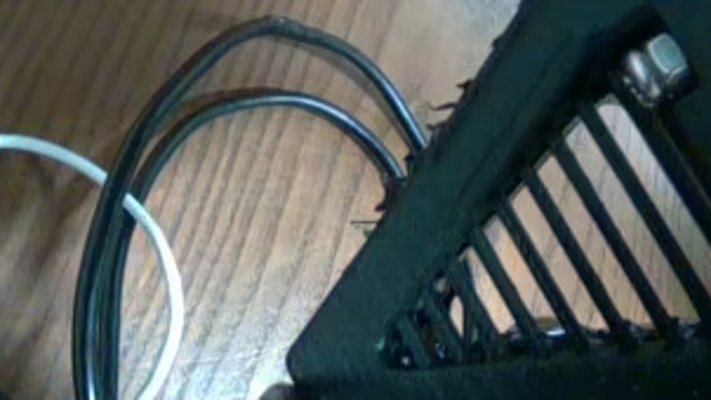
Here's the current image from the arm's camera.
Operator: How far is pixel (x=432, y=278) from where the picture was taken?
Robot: 9.5 centimeters
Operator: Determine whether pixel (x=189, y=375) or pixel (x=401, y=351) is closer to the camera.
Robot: Pixel (x=401, y=351)
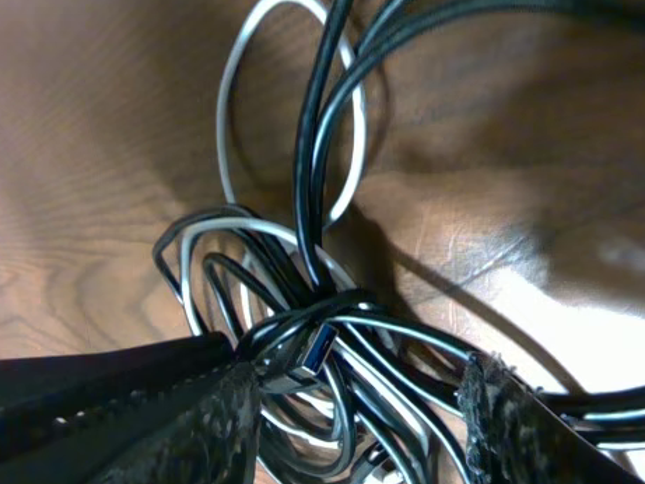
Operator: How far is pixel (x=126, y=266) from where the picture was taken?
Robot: 28.0 centimeters
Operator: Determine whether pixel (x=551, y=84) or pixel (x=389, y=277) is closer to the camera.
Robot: Pixel (x=551, y=84)
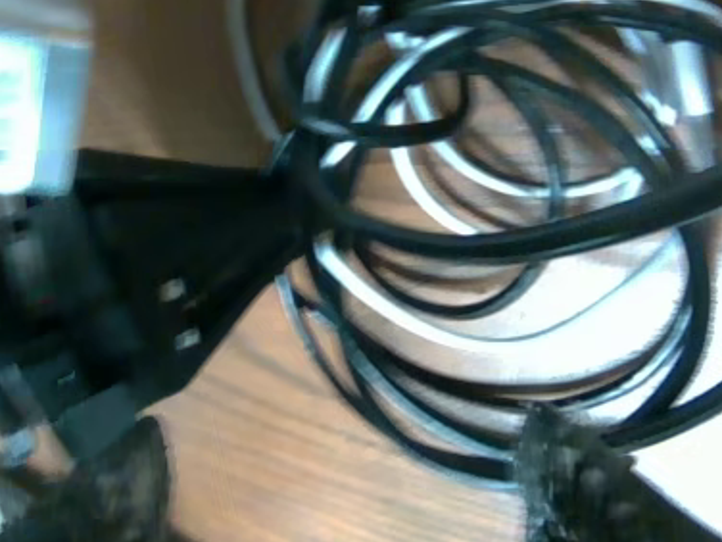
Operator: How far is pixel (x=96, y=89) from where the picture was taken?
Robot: 28.6 centimeters
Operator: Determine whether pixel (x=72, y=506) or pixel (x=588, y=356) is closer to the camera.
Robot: Pixel (x=72, y=506)
